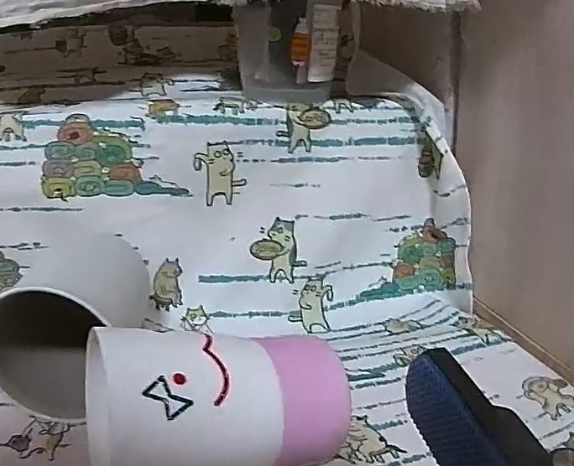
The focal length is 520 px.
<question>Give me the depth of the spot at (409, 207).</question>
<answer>It's roughly 0.45 m from the lens.</answer>
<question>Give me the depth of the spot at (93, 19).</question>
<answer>It's roughly 0.47 m from the lens.</answer>
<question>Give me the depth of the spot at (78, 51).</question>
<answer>It's roughly 0.47 m from the lens.</answer>
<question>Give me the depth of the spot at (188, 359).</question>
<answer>It's roughly 0.19 m from the lens.</answer>
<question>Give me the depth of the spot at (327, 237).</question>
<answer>It's roughly 0.43 m from the lens.</answer>
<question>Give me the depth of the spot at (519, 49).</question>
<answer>It's roughly 0.34 m from the lens.</answer>
